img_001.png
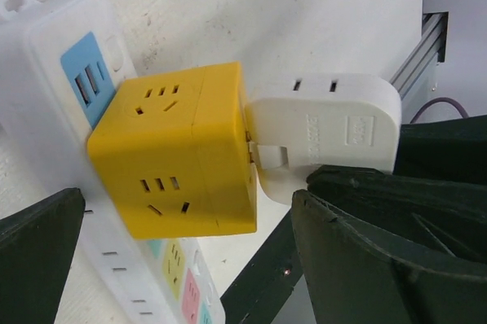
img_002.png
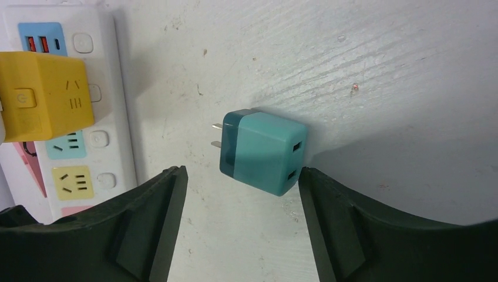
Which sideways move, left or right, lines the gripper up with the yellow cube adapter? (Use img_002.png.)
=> left
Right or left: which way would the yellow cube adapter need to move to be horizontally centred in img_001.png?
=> right
